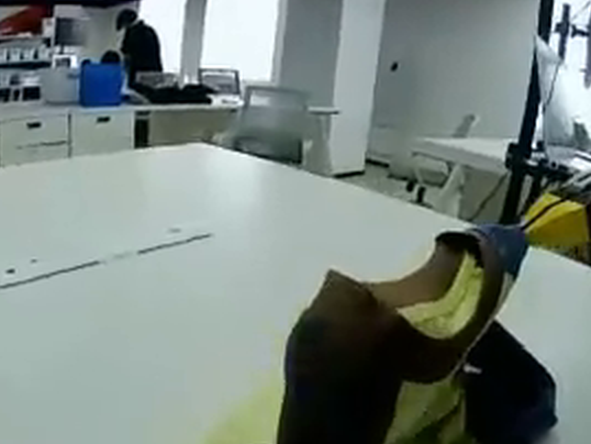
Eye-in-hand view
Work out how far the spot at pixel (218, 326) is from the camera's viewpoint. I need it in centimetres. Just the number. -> 40.0
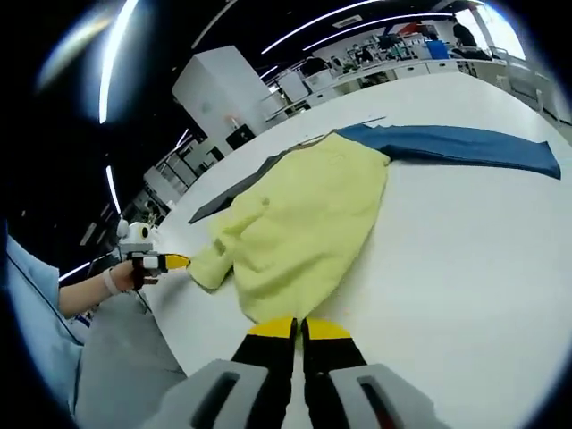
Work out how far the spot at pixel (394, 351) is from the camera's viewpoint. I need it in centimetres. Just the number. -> 9.3
